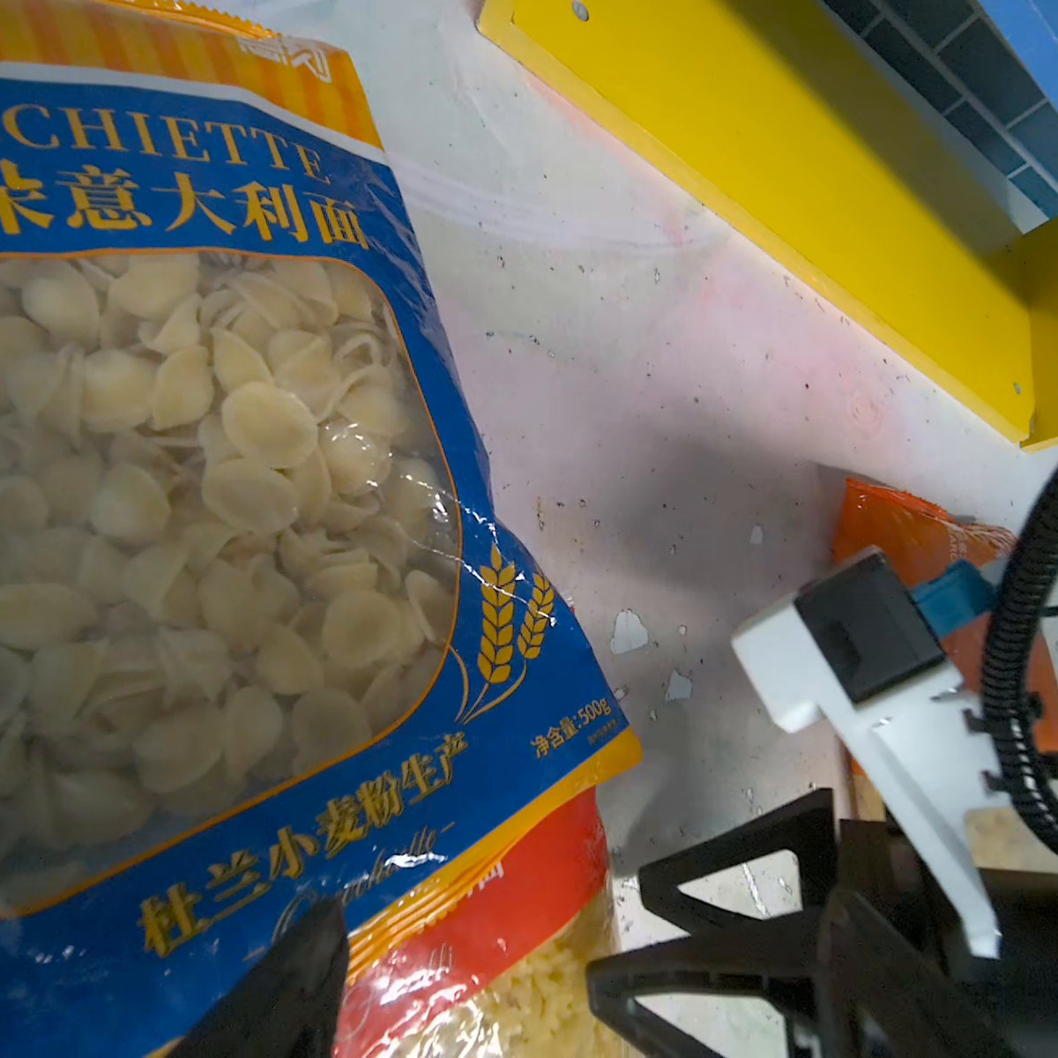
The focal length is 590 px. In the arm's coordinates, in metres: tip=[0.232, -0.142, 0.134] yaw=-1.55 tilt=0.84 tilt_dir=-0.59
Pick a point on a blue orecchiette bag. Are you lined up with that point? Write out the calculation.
Blue orecchiette bag: at (123, 459)
Spot straight below the gripper: (430, 843)
Offset right in the image ≈ -0.072 m
Offset up in the image ≈ 0.084 m
Image right, in the arm's axes = (cos(yaw), sin(yaw)) = (cos(-1.55), sin(-1.55)) = (0.021, -1.000)
Image up, in the arm's axes = (-sin(yaw), cos(yaw)) = (1.000, 0.021)
Move = offset right × image right + offset up × image up = -0.072 × (0.021, -1.000) + 0.084 × (1.000, 0.021) = (0.082, 0.074) m
Goal = tip + move = (0.232, -0.142) + (0.082, 0.074) = (0.314, -0.068) m
Length of the move = √(0.082² + 0.074²) = 0.110 m
Lined up (within 0.02 m)? 0.110 ≥ 0.02, so no
